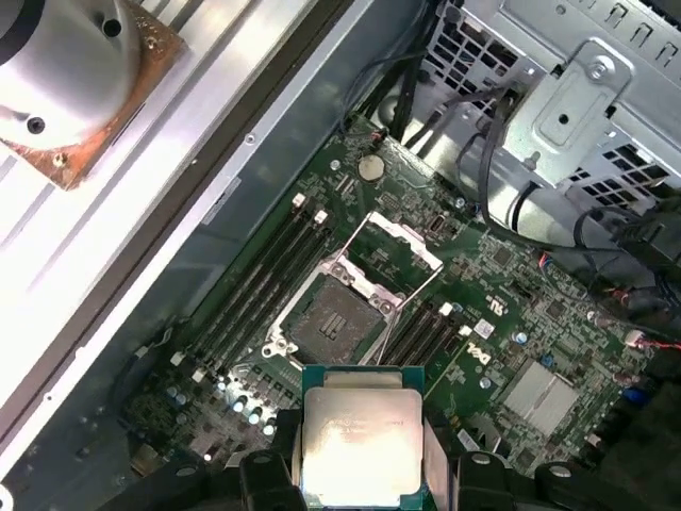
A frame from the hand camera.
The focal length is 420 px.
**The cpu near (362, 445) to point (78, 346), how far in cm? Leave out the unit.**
12.5

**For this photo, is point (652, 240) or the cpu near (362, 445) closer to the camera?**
cpu near (362, 445)

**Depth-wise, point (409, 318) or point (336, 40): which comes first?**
point (336, 40)

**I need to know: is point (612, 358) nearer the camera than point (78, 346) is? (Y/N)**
N.

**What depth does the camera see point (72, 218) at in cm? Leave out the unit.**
35.0

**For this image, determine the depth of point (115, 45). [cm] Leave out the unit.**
31.3

